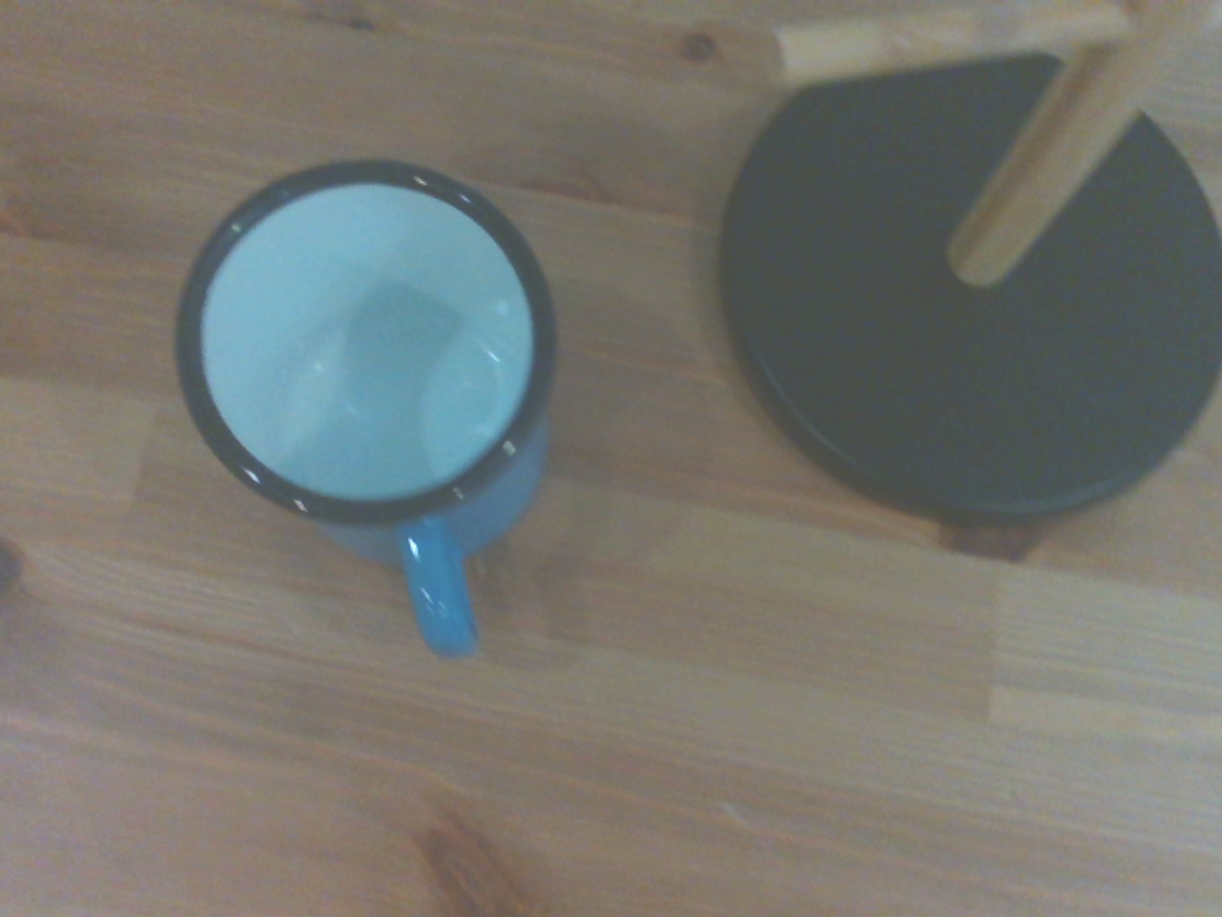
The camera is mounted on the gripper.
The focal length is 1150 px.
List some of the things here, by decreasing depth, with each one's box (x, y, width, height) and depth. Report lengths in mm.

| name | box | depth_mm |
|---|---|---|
| blue enamel mug | [176, 162, 380, 495] | 353 |
| wooden mug holder stand | [722, 0, 500, 523] | 353 |

